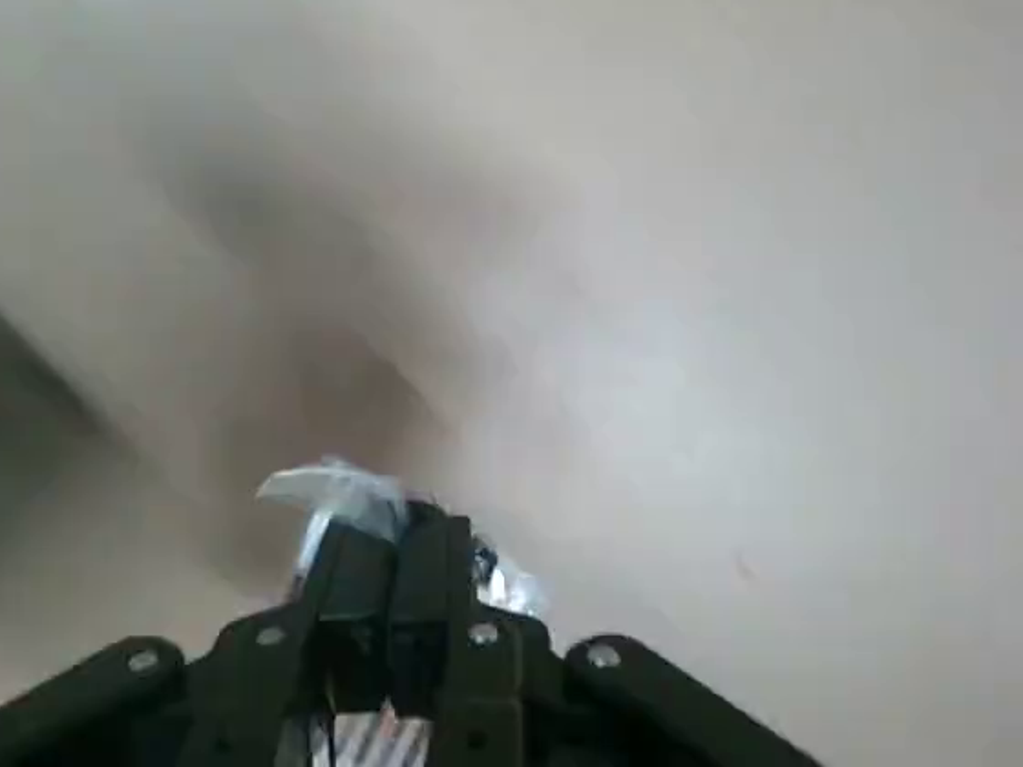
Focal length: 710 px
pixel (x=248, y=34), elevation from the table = 0.0 cm
